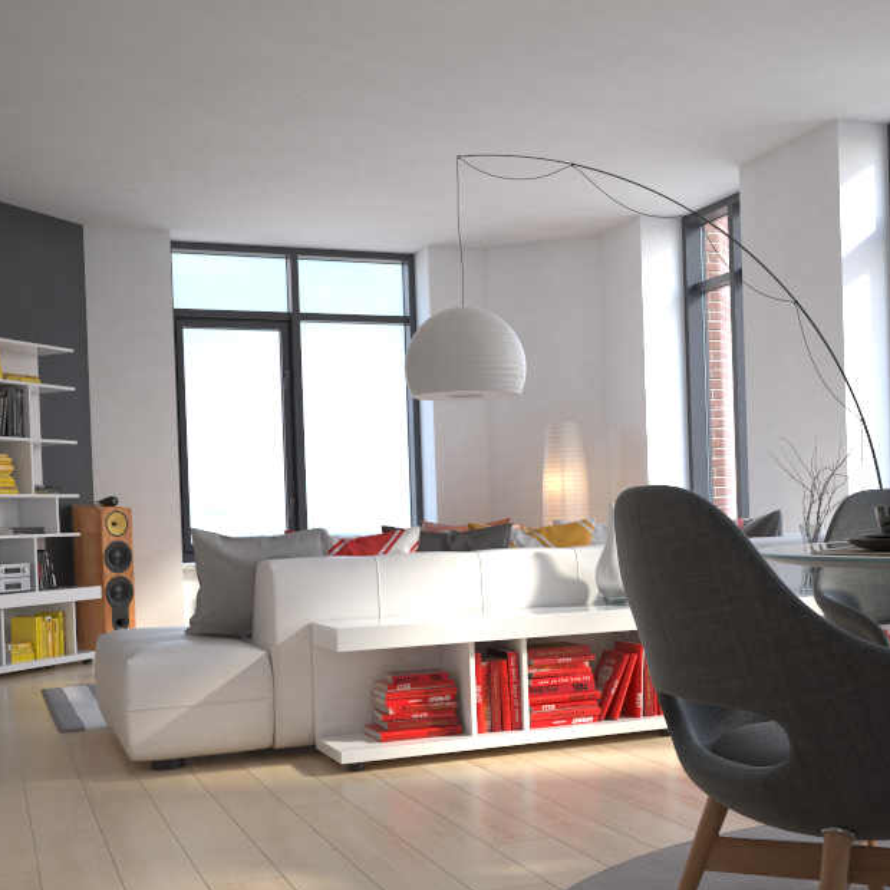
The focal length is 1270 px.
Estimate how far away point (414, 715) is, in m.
4.616
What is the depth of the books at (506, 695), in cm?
472.7
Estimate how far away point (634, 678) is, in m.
4.888
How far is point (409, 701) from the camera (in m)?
4.638
